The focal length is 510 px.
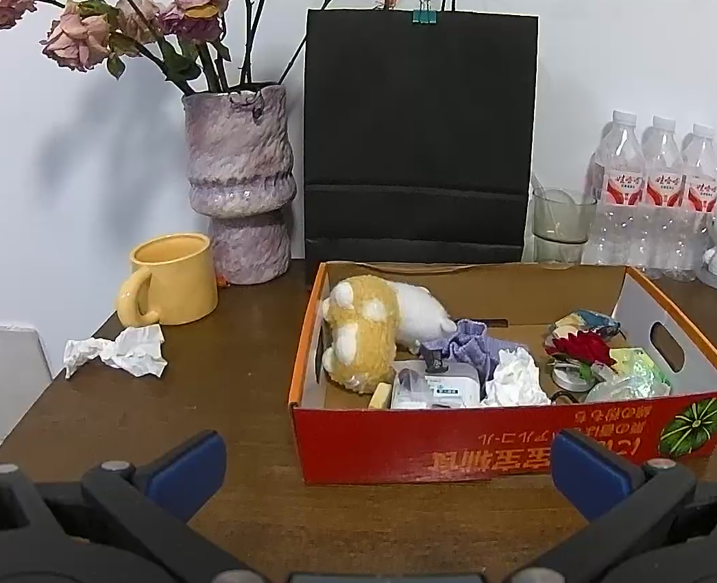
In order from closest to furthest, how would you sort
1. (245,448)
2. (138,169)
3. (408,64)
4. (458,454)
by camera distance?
1. (458,454)
2. (245,448)
3. (408,64)
4. (138,169)

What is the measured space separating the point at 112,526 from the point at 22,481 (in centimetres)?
2.1

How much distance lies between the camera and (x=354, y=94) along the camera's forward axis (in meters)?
0.532

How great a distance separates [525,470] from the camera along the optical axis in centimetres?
32.9

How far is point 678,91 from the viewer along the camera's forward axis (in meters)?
0.570

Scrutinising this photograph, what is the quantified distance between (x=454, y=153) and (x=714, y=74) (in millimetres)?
424

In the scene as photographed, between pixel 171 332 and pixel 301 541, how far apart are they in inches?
12.41

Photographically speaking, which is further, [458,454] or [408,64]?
[408,64]

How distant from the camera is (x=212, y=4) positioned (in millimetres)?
418

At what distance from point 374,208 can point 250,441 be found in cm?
30.6

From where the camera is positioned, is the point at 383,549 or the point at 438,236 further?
the point at 438,236

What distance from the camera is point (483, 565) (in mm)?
272

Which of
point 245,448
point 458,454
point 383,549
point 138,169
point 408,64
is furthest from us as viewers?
point 138,169

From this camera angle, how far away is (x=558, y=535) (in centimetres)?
28.6

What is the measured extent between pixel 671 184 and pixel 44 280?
101.4 centimetres

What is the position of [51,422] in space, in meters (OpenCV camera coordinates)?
(-0.281, 0.116, 0.395)

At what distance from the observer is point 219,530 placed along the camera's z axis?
0.993ft

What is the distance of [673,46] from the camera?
54.4 cm

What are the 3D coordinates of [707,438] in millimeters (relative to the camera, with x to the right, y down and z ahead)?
(269, 113, 318)

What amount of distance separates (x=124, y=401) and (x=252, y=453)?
147mm

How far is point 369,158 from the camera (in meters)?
0.558

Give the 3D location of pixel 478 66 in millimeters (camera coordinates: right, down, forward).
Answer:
(125, -242, 502)

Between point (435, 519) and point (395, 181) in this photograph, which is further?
point (395, 181)
